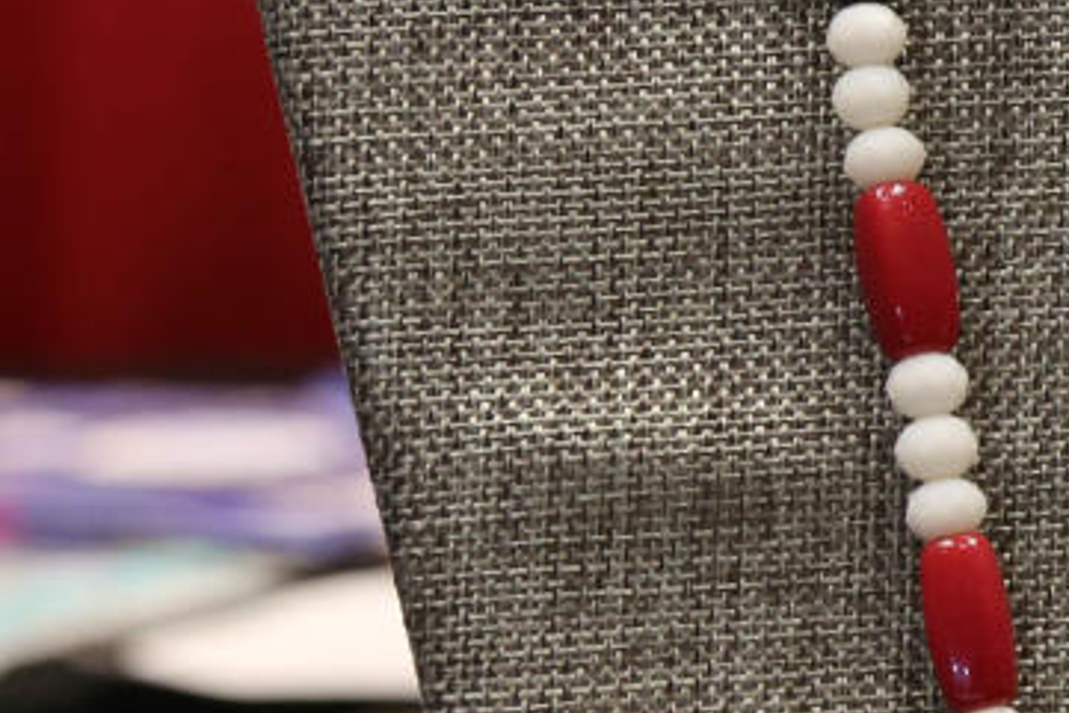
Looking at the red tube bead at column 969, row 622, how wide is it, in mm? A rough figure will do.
9 mm
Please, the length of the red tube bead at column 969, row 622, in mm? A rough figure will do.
19 mm
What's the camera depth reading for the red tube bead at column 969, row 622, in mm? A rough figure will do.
561 mm
